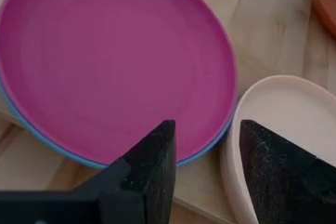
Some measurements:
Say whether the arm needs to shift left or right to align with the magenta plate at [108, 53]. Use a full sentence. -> Relative to the gripper, the magenta plate at [108, 53] is on the left.
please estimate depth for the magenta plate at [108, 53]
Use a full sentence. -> The camera depth at the magenta plate at [108, 53] is 257 mm.
